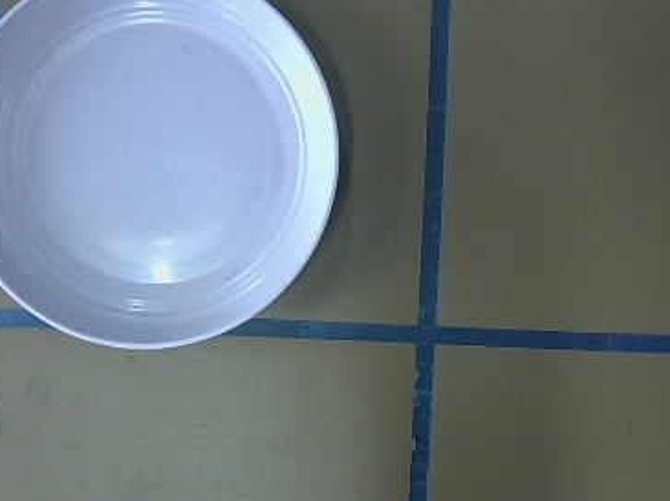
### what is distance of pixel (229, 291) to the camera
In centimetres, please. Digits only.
44.4

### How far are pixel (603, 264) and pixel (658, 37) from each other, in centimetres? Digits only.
12.3

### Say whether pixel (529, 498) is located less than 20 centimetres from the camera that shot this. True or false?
false

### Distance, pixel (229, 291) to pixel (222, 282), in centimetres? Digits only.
0.8

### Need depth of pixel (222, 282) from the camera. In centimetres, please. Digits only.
44.8

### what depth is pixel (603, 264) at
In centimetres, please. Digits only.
45.1

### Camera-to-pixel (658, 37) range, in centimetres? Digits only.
44.4

